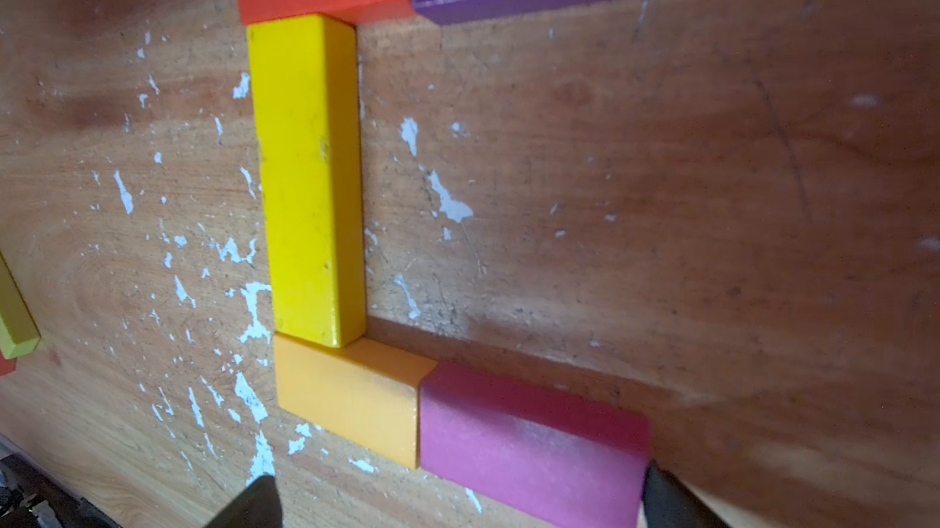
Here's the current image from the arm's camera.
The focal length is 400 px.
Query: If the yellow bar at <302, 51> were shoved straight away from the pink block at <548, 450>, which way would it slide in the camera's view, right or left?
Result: left
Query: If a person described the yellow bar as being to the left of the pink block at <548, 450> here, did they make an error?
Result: no
